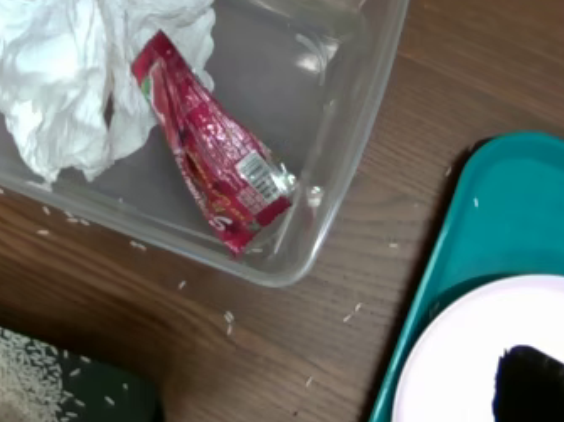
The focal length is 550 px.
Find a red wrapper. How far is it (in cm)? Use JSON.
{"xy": [241, 184], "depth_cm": 34.4}
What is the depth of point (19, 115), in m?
0.348
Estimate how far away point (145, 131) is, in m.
0.348
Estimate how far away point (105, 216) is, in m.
0.352
